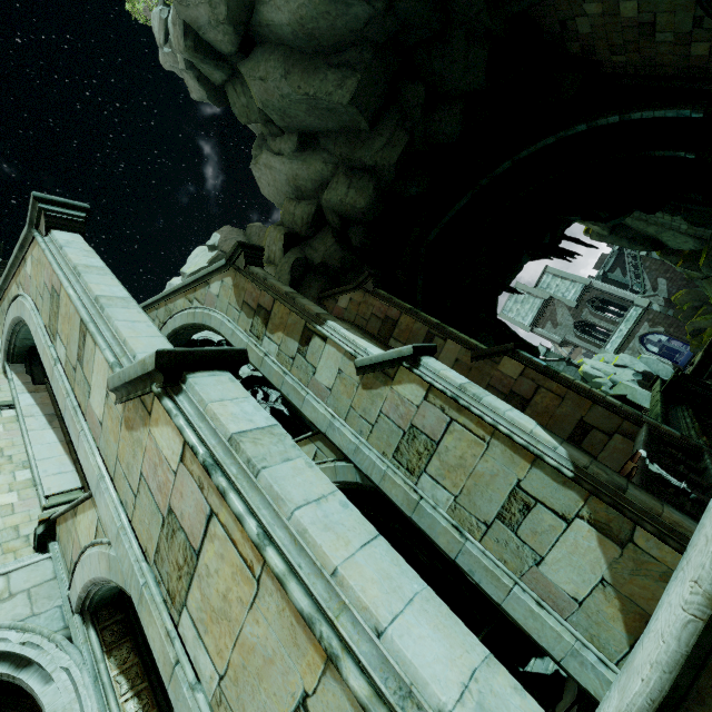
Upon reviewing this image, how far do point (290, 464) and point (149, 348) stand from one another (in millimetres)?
2665

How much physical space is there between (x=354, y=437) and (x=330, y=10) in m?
11.4

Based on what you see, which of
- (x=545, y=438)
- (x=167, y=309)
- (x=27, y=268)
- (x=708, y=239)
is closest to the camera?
(x=545, y=438)

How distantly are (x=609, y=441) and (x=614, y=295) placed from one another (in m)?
42.2

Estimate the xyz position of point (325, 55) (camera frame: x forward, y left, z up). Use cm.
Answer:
(1126, 97, 952)

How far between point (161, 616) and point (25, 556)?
19.3 ft

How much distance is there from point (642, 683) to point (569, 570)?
13.2 ft

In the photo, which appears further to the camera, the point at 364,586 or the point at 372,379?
the point at 372,379

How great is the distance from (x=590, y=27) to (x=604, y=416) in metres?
10.8

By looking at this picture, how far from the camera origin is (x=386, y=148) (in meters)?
12.9

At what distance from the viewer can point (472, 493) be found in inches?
229

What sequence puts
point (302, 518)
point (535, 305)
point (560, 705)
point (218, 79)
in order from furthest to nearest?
point (535, 305)
point (218, 79)
point (560, 705)
point (302, 518)

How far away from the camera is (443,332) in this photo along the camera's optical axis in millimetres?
12367

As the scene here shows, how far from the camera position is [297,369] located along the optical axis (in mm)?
8531

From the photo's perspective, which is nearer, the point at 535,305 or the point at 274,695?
the point at 274,695

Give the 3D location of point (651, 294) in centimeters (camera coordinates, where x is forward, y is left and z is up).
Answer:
(4044, -3355, 701)

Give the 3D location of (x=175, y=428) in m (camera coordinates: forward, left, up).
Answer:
(3.17, 1.61, -0.65)

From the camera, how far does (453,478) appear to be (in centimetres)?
602

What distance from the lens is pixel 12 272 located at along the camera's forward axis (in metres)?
9.08

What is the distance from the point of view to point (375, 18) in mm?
9867

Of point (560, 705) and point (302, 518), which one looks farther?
point (560, 705)

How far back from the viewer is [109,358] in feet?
13.5

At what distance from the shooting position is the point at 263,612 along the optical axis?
238 centimetres
